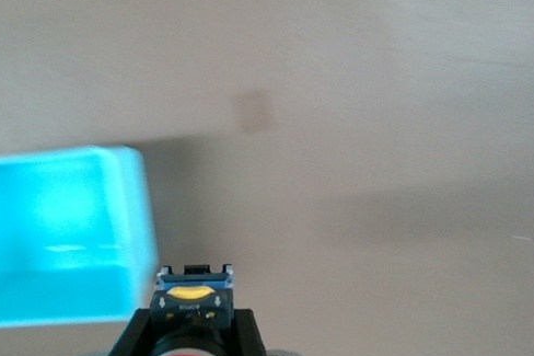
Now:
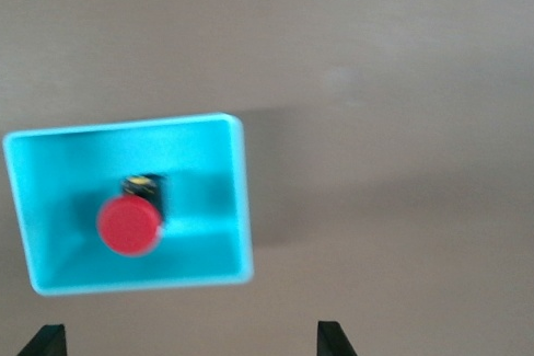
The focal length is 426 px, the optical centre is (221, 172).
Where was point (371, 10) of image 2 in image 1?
[278, 31]
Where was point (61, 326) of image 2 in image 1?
on the gripper
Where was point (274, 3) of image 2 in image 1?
[176, 27]
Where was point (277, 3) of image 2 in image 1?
[179, 27]
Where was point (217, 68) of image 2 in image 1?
[121, 95]
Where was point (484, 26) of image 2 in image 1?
[403, 45]
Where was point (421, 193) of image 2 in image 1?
[346, 226]
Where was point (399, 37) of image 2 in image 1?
[311, 59]
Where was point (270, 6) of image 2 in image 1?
[173, 30]
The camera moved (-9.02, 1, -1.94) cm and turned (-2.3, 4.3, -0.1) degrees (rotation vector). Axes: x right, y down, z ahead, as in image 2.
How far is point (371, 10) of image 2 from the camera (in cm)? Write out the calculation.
Same point in image 1: (278, 31)
Lens distortion: small
With the camera's turn undone = (278, 31) rotated by (2.3, -4.3, 0.1) degrees = (247, 13)
Parallax in x = 247 − 371 = -124 px
Pixels from centre = 247 − 221 = 26 px
Depth = (focal length × move right − pixels from centre × move ahead) / parallax = (426 × (-9.02) − 26 × (-1.94)) / (-124) = (-3842.52 − (-50.44)) / (-124) = -3792.08 / (-124) = 30.6 cm
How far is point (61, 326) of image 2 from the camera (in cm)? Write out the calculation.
Same point in image 1: it moves with the camera, so can't triangulate
Depth by eye ≈ 14.7 cm
